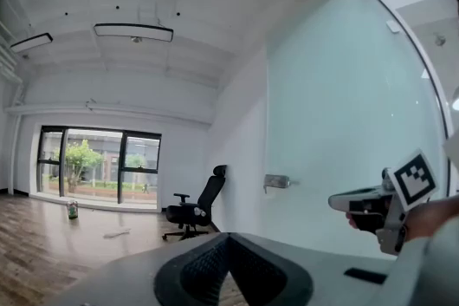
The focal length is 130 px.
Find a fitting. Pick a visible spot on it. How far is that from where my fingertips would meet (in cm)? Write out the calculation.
Where the fingertips would meet: at (235, 227), depth ≈ 11.0 cm
Fitting: at (276, 181), depth ≈ 71.7 cm
Forward = object depth − fingertip depth = 71.7 − 11.0 = 60.7 cm
Right of the fingertips ≈ 27.6 cm
Down from the fingertips ≈ 2.7 cm
Straight-line distance = √(forward² + right² + down²) = √(60.7² + 27.6² + 2.7²) = 66.7 cm
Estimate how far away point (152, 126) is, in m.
2.49
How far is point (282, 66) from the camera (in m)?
0.75
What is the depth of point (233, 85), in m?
1.80
